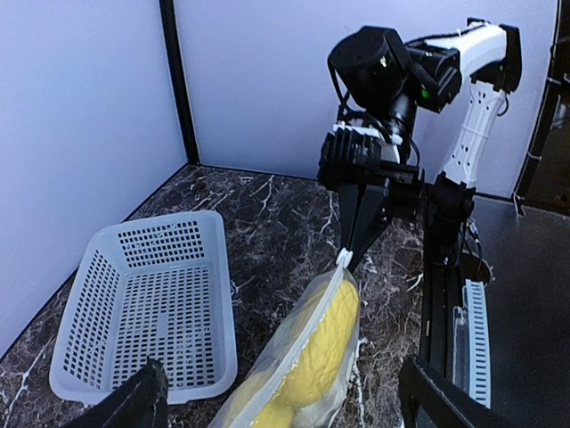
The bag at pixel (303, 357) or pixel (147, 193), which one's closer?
Should be the bag at pixel (303, 357).
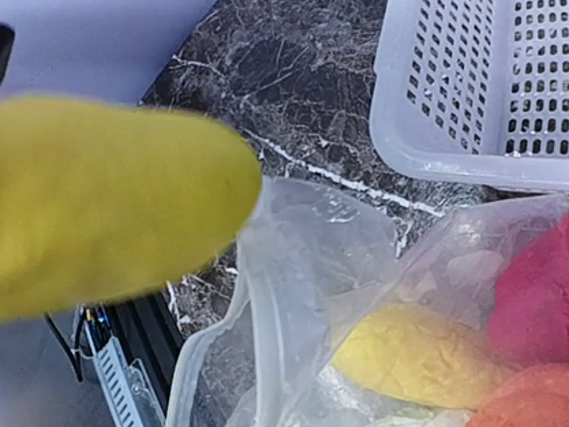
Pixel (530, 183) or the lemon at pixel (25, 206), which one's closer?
Should be the lemon at pixel (25, 206).
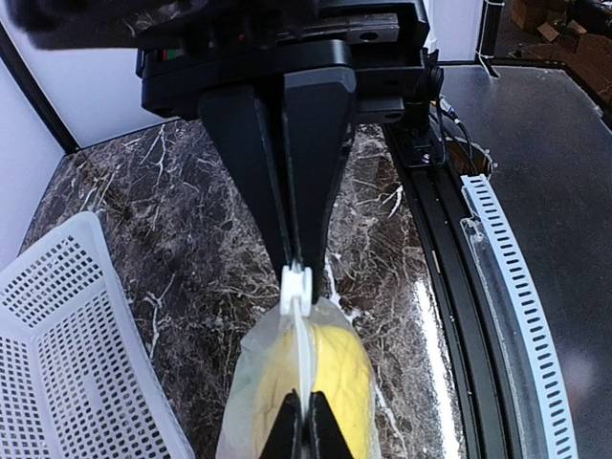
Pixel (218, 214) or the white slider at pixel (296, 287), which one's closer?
Should be the white slider at pixel (296, 287).
